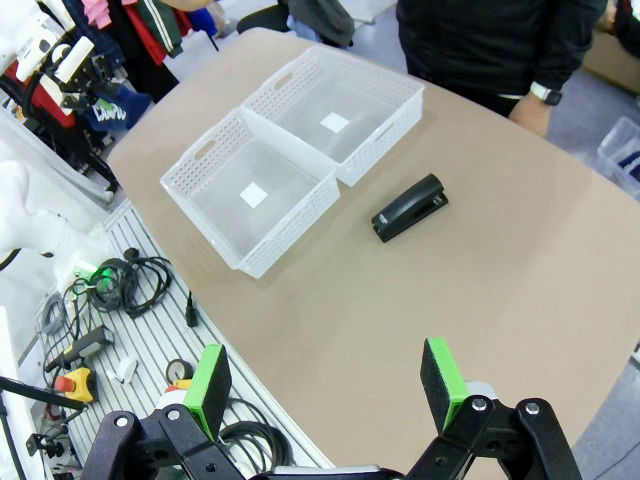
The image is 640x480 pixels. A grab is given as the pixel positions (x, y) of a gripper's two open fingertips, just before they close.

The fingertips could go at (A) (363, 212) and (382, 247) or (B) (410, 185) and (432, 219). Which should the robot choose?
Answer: B

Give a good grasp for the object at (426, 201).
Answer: [[389, 198], [427, 224]]

